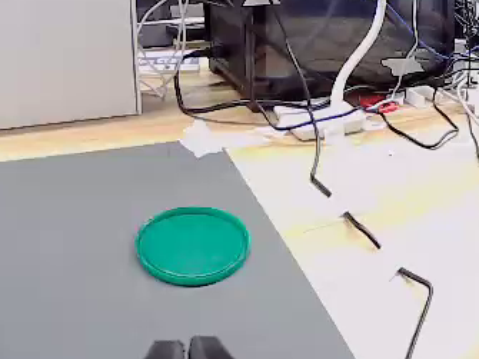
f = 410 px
Measured across, the lid @ (192, 245) comes to 8.3 cm.
